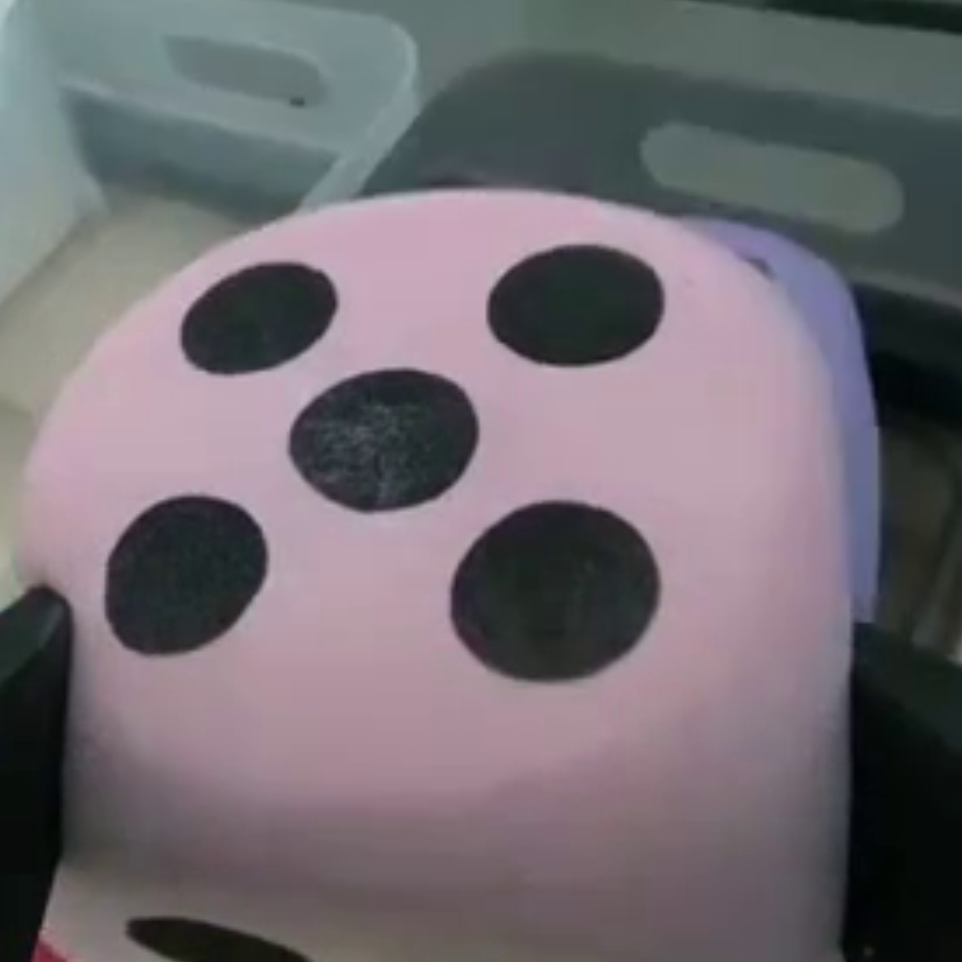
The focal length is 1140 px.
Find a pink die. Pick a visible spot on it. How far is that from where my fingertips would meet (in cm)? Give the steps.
Where the fingertips would meet: pixel (430, 639), depth: about 10.9 cm
Pink die: pixel (439, 533), depth: about 8.6 cm
Ahead = object depth - fingertip depth = 8.6 - 10.9 = -2.3 cm
Right of the fingertips: about -0.2 cm
Down from the fingertips: about -1.2 cm
Total distance = sqrt(ahead^2 + right^2 + down^2) = sqrt((-2.3)^2 + (-0.2)^2 + (-1.2)^2) = 2.6 cm
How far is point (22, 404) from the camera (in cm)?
33.2
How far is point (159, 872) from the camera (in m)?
0.088
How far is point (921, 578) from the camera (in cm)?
24.5
